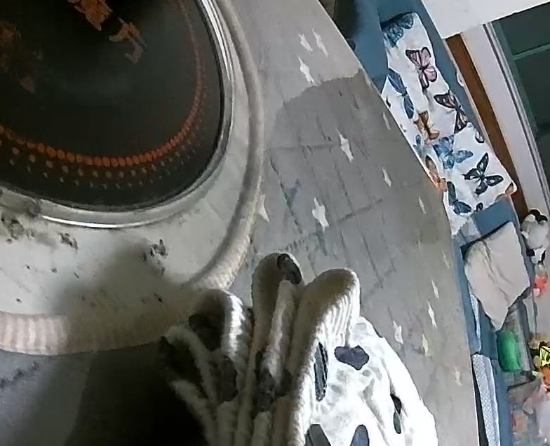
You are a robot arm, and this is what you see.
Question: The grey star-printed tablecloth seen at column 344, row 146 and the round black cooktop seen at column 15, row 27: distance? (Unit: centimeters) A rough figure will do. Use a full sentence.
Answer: The 3D distance between the grey star-printed tablecloth seen at column 344, row 146 and the round black cooktop seen at column 15, row 27 comes to 30 centimetres.

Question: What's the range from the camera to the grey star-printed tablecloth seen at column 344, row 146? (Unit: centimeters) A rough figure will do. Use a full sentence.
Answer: The depth of the grey star-printed tablecloth seen at column 344, row 146 is 43 centimetres.

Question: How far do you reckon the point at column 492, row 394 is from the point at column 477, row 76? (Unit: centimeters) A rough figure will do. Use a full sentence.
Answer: The point at column 492, row 394 and the point at column 477, row 76 sit about 169 centimetres from each other.

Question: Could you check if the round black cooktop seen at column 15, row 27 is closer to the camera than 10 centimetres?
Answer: No.

